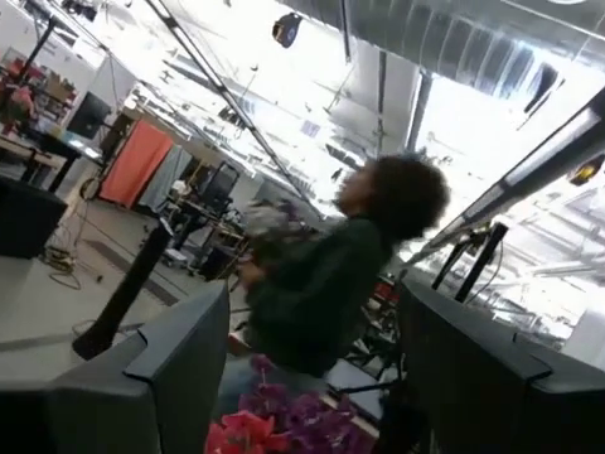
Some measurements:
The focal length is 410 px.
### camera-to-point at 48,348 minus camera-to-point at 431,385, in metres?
2.26 m

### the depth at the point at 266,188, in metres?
5.67 m

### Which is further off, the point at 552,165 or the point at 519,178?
the point at 519,178

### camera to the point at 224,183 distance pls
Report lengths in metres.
5.70 m

